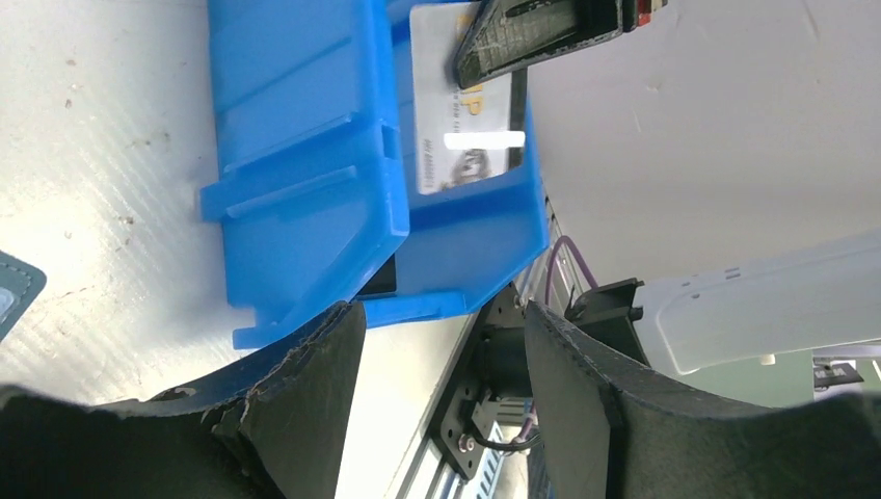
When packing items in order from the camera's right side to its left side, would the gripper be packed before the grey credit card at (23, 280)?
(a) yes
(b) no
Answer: a
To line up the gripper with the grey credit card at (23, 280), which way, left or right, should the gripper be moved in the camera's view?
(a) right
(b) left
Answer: b
